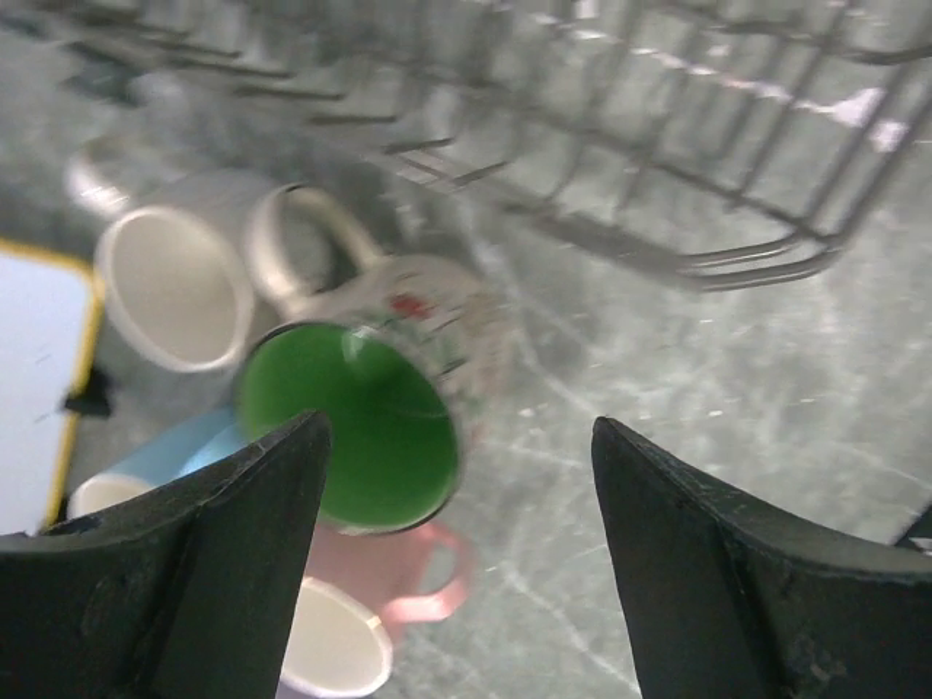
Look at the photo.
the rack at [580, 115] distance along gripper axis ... 0.174 meters
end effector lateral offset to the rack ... Right 0.051 meters
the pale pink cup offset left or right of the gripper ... Left 0.053 meters
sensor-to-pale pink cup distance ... 0.272 meters
